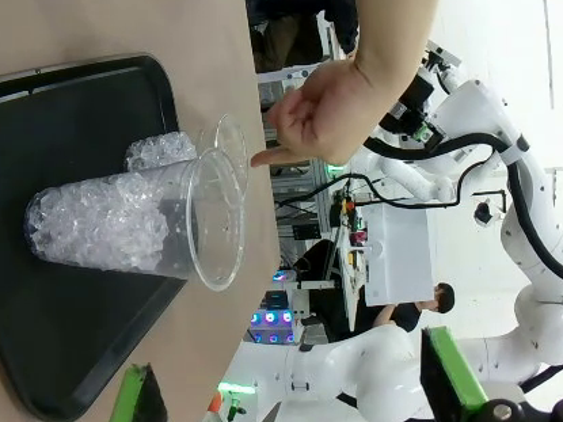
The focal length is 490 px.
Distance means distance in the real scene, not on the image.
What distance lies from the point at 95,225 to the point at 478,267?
180.43 inches

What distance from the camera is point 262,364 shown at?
93.2cm

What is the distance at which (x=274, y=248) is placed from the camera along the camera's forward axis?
101.8 cm

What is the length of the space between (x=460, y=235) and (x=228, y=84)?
3.981 metres

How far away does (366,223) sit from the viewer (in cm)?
279.4

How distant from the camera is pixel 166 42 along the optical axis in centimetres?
56.7

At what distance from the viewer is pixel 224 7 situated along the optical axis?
774mm

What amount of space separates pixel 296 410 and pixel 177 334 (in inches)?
127.71

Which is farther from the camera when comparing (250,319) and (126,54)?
(250,319)

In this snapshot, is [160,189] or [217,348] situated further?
[217,348]

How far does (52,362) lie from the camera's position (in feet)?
1.158

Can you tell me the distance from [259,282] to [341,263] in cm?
201.1

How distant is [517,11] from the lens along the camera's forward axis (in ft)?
12.024

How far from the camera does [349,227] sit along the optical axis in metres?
2.830

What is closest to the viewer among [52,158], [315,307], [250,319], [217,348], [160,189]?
[160,189]

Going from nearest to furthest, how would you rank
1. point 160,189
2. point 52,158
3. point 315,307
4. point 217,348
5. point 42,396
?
point 160,189 < point 42,396 < point 52,158 < point 217,348 < point 315,307

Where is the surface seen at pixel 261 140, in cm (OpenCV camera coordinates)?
(-4.0, -14.0, 95.8)

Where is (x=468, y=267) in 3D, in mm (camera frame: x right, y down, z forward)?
(1789, 536, 4421)

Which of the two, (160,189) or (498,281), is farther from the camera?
(498,281)

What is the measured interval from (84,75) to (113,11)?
3.71 inches

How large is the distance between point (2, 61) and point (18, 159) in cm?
7.5

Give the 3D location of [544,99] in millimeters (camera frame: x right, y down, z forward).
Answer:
(2333, -1003, 3847)

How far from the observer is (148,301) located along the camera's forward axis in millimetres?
507
